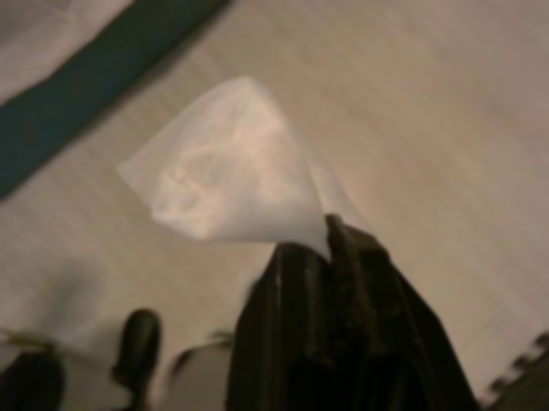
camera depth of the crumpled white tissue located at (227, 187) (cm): 8.7
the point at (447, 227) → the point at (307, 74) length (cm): 39.6
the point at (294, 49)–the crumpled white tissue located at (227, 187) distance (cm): 74.5
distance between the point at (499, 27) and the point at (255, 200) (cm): 98.5
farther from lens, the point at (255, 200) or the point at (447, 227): point at (447, 227)
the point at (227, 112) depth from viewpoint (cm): 10.7
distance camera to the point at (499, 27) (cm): 82.6
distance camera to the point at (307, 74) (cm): 74.4
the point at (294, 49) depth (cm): 76.1
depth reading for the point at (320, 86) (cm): 73.5
